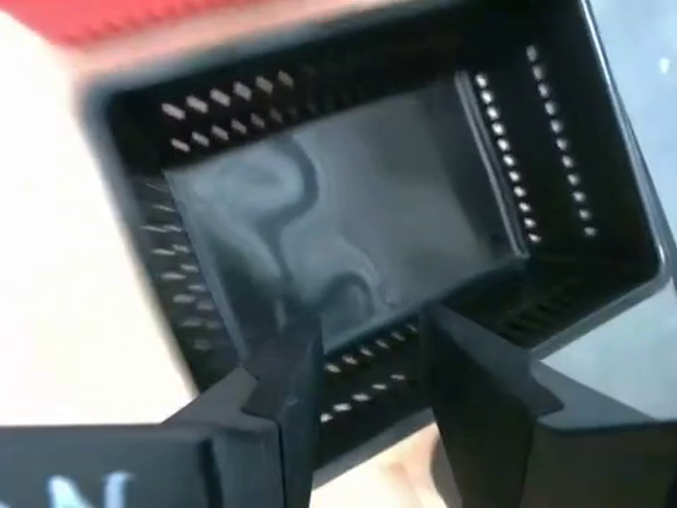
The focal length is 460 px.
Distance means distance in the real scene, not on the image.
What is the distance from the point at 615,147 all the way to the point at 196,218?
0.264m

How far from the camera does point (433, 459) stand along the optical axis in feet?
1.078

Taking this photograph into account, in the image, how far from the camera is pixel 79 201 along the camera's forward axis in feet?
0.921

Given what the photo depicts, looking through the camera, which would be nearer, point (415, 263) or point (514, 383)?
point (514, 383)

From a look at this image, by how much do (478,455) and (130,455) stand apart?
0.057 m

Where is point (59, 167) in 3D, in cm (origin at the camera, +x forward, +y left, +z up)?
(27.8, 17.3, 5.4)

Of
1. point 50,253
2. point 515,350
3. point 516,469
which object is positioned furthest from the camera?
point 50,253

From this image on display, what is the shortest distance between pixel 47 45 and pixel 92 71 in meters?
0.028

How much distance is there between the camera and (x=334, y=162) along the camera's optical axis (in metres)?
0.317

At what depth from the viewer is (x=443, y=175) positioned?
344 millimetres

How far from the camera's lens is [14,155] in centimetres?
27.0

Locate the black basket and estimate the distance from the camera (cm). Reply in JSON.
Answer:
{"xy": [356, 240], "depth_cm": 32.0}

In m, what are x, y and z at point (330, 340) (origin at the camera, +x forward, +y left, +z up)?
(0.308, 0.005, -0.058)

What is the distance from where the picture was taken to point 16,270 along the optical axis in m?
0.267

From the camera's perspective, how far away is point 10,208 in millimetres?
268

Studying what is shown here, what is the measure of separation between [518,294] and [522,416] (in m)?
0.278

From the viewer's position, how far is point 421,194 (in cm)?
33.8

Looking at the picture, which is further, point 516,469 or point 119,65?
point 119,65
